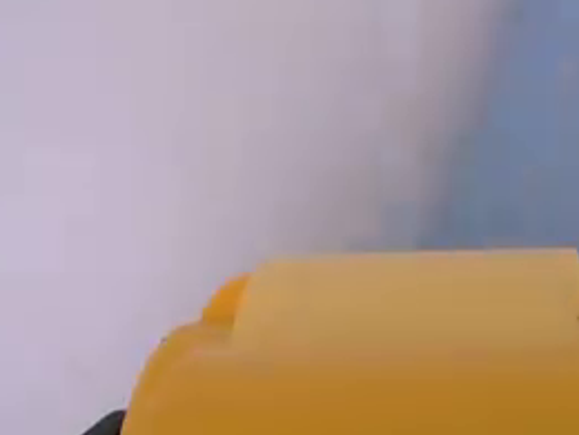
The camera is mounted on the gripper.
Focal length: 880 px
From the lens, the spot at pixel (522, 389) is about 3 in away.
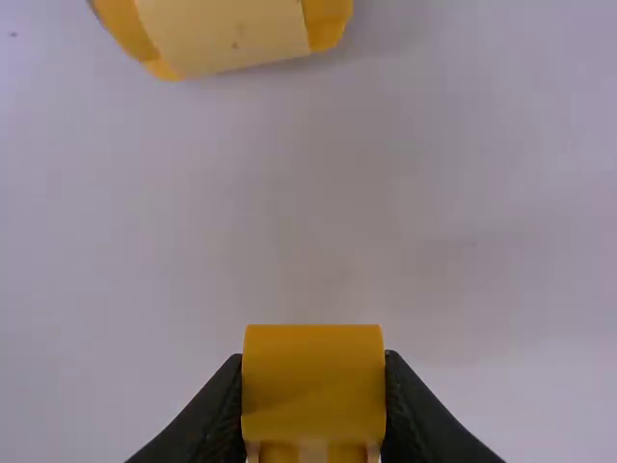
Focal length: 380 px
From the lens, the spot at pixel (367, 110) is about 5 in away.
